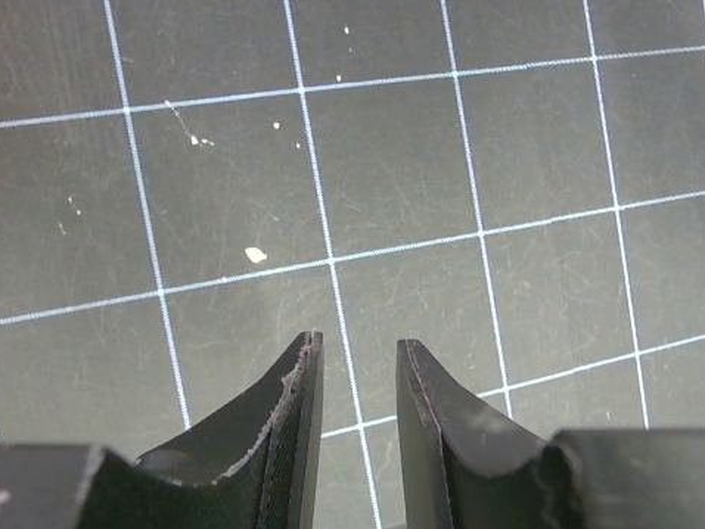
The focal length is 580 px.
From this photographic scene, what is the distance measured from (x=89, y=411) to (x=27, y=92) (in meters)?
0.185

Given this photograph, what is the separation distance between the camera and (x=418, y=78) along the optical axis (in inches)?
14.99

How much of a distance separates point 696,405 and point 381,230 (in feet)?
0.927

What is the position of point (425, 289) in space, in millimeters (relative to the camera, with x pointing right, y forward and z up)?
(48, 382, -17)

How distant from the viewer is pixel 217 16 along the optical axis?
353mm

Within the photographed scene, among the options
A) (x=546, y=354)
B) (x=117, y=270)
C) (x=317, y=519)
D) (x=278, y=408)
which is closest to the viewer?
(x=278, y=408)

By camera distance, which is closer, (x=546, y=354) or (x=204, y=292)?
(x=204, y=292)

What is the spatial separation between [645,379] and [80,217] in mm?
399

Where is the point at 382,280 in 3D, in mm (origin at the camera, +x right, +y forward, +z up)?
(20, 376, -11)

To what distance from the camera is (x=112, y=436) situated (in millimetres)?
340

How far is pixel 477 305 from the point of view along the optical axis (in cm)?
39.0

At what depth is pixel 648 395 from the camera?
42.0 centimetres

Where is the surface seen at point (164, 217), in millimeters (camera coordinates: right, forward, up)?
(-111, 346, 28)

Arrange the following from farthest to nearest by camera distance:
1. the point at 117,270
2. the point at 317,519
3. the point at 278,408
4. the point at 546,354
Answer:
the point at 546,354, the point at 317,519, the point at 117,270, the point at 278,408

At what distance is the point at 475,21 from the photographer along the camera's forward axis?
15.34 inches

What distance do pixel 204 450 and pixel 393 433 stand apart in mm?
318

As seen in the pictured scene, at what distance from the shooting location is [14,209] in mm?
329

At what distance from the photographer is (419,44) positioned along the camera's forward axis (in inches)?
15.00

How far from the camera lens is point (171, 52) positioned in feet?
1.140

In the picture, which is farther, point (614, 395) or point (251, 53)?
point (614, 395)

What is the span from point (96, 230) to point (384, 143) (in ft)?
0.597

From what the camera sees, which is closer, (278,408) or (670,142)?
(278,408)

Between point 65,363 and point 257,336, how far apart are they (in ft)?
0.358
